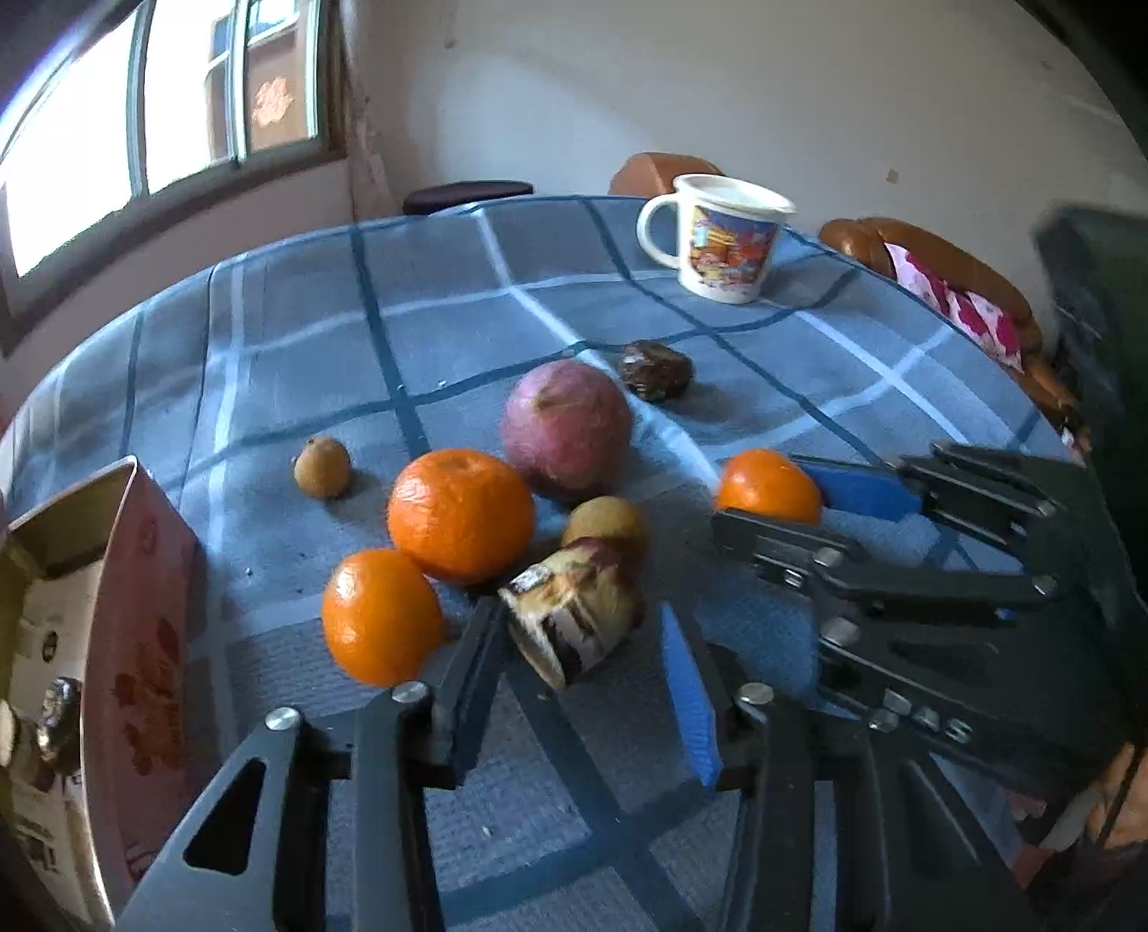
Someone meant to say 'the right one' of the small brown fruit located at x=324, y=464 and the printed mug, as the camera sees them, but said 'the left one' by mistake. Which did they intend, the small brown fruit located at x=324, y=464 or the printed mug? Answer in JSON. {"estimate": "the printed mug"}
Imagine a barrier running down the left edge of the frame. Which would be nearer to it sideways, the orange located at x=460, y=512 or the dark wrinkled fruit located at x=655, y=370? Answer in JSON. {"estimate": "the orange"}
Does the small brown fruit located at x=324, y=464 need a smaller clear spot on the shelf than the round reddish-purple fruit located at x=567, y=422 before the robot sets it down? Answer in JSON. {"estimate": "yes"}
Starting at the small brown fruit located at x=324, y=464 and applying the offset to the round reddish-purple fruit located at x=567, y=422 twice, on which side of the round reddish-purple fruit located at x=567, y=422 do you land, right or left? Answer in JSON. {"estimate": "right"}
Which way does the printed mug slide in the picture if it's pulled toward the orange located at x=460, y=512, right or left? Answer in JSON. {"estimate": "left"}
Centered and lined up on top of the printed mug, would the orange located at x=460, y=512 extend past both ends of it? Answer in JSON. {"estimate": "no"}
